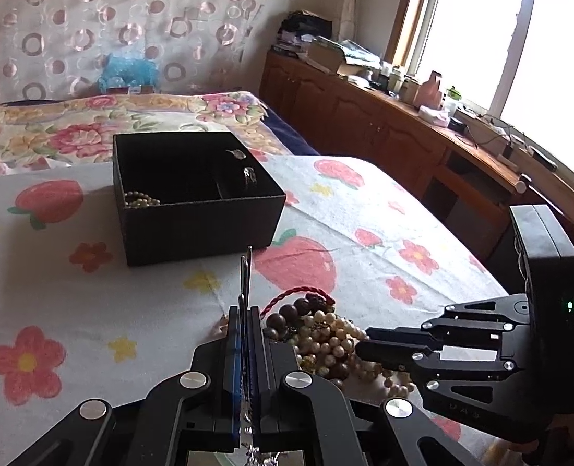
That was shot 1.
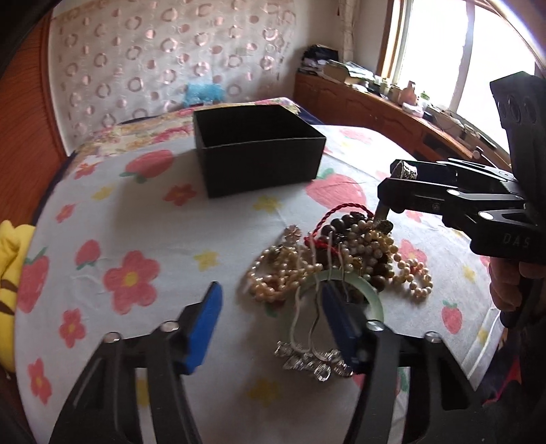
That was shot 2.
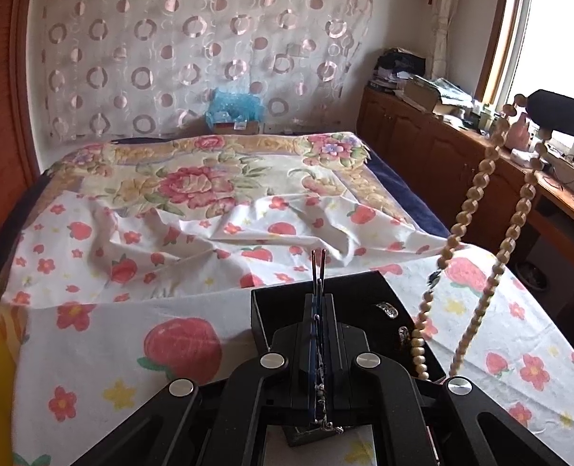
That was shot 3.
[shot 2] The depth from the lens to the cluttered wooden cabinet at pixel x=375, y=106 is 1.166 m.
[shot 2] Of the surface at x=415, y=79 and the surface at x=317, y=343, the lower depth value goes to the surface at x=317, y=343.
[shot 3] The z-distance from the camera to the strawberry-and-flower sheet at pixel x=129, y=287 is 0.576 m.
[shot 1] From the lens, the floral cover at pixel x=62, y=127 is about 0.910 m away.
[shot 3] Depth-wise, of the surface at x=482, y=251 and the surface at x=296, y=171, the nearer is the surface at x=482, y=251.
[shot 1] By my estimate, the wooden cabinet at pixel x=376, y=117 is 1.499 m from the camera.
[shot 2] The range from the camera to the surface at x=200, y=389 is 0.095 m.
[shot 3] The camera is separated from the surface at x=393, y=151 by 1.833 m.
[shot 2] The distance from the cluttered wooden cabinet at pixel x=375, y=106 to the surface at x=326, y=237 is 1.507 m.
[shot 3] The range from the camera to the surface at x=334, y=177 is 1.142 m.
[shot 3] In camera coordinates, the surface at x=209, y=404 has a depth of 0.068 m.
